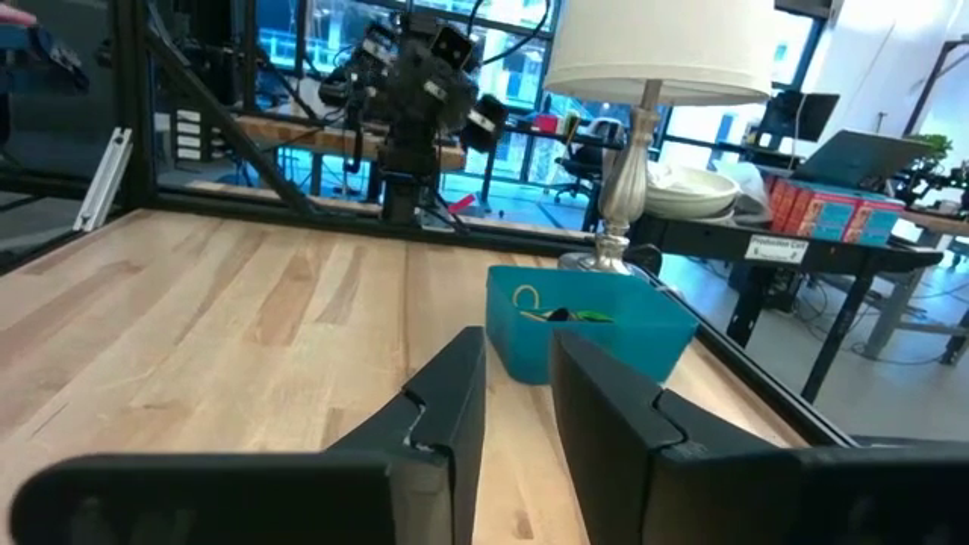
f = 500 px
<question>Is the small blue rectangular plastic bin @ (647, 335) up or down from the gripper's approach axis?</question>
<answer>down</answer>
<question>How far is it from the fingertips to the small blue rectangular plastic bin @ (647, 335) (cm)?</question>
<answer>36.2 cm</answer>
